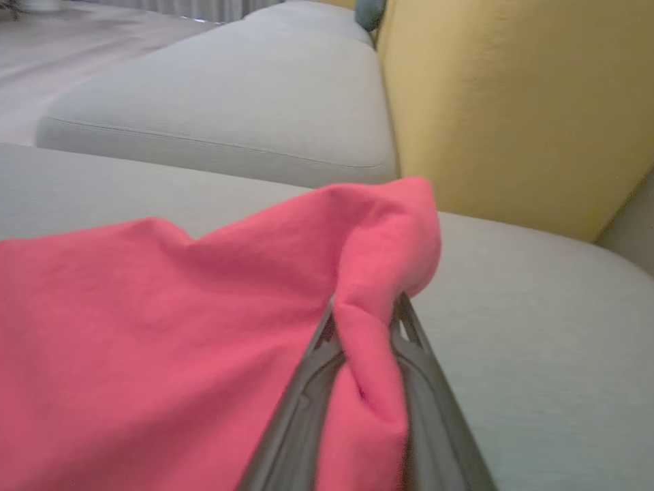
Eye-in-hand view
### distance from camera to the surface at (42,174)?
31.5 cm.

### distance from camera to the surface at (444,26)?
46.9 cm.

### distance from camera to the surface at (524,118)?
38.3 cm.

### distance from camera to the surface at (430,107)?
47.3 cm.

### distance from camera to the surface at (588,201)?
43.5 cm.

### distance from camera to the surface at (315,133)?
53.7 cm.

